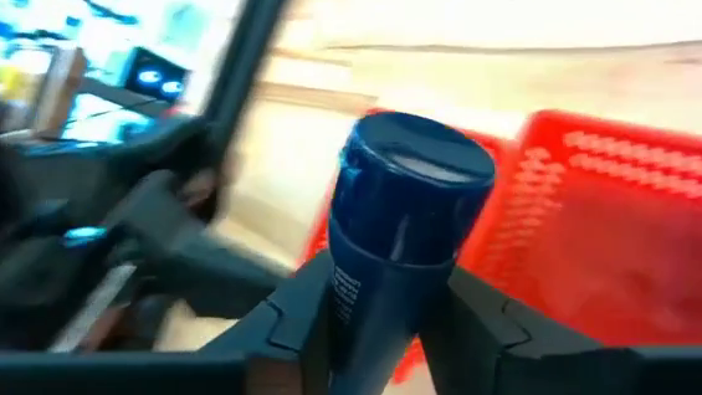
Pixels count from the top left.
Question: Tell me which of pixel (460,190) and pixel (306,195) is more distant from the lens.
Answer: pixel (306,195)

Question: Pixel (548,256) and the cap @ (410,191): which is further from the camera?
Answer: pixel (548,256)

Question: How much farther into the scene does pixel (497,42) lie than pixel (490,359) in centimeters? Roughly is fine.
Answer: 25

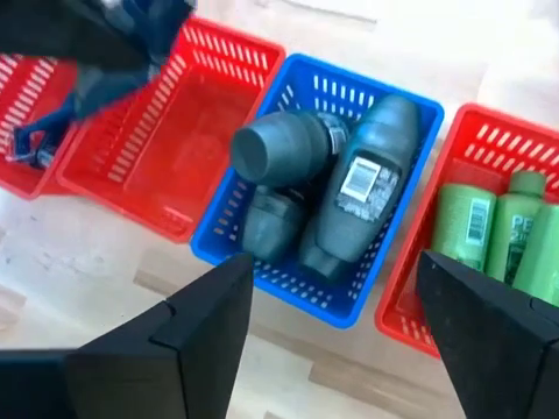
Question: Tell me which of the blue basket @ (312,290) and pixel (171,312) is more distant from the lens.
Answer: blue basket @ (312,290)

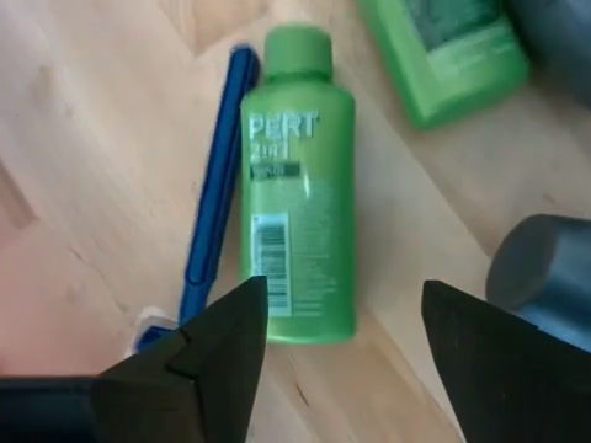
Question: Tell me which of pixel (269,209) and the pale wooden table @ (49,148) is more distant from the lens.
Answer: pale wooden table @ (49,148)

